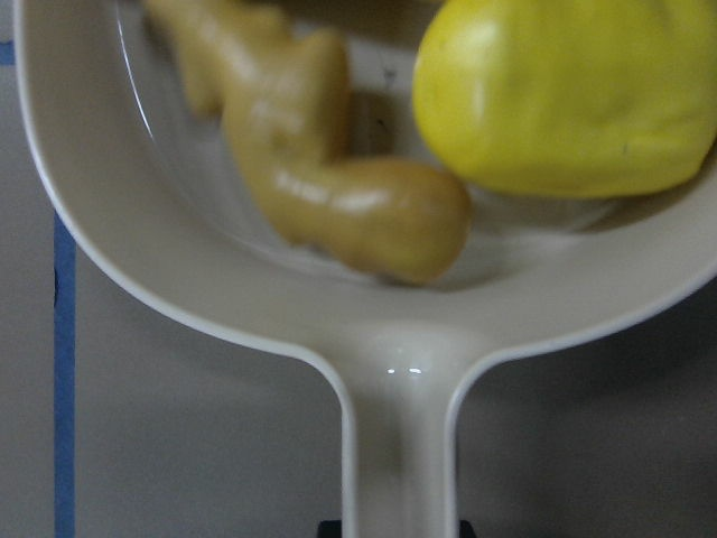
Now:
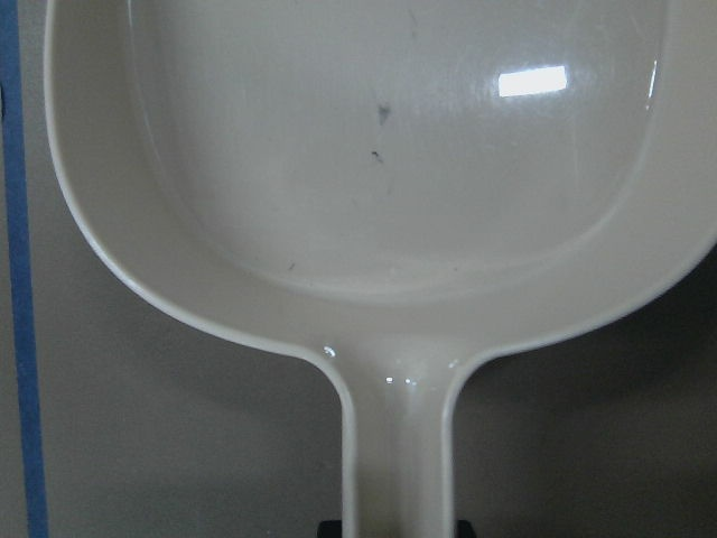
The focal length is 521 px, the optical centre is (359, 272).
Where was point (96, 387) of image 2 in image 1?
out of view
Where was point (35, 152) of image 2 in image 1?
[85, 344]
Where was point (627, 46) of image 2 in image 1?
out of view
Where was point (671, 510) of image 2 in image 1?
out of view
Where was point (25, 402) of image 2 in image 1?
out of view
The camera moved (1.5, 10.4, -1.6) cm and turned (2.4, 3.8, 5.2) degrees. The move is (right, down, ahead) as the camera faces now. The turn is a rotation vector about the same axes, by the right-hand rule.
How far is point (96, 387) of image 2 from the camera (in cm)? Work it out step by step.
Same point in image 1: out of view, so can't triangulate
Depth by eye ≈ 23.3 cm
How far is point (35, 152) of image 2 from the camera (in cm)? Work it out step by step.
Same point in image 1: (85, 344)
Lens distortion: small
Without the rotation = (85, 344) rotated by (-2.4, -3.8, -5.2) degrees = (46, 397)
Parallax in y = 397 - 152 = 245 px
Pixels from centre = 397 - 272 = 125 px
Depth = (focal length * move down - pixels from centre * move ahead) / parallax = (521 * 10.4 - 125 * (-1.6)) / 245 = (5418.4 - (-200)) / 245 = 5618.4 / 245 = 22.9 cm
